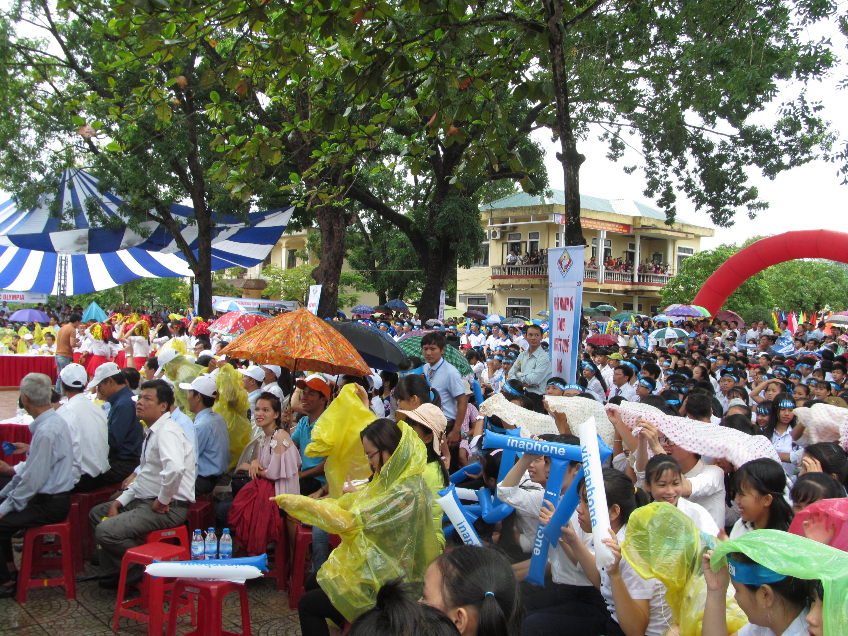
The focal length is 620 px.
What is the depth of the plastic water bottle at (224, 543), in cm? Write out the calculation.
Opposite edges: (225, 528), (225, 558)
Real size ≈ 17.3 cm
Size in pixels = 558 − 528 = 30 px
Distance from the camera = focal length × real size ÷ size in pixels = 620 × 17.3 ÷ 30 = 357.5 cm
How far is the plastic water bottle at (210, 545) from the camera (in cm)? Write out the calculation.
Opposite edges: (211, 527), (211, 559)
Real size ≈ 18.5 cm
Size in pixels = 559 − 527 = 32 px
Distance from the camera = focal length × real size ÷ size in pixels = 620 × 18.5 ÷ 32 = 358.4 cm
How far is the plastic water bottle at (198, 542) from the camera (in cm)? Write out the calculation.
Opposite edges: (197, 529), (197, 560)
Real size ≈ 17.8 cm
Size in pixels = 560 − 529 = 31 px
Distance from the camera = focal length × real size ÷ size in pixels = 620 × 17.8 ÷ 31 = 356.0 cm
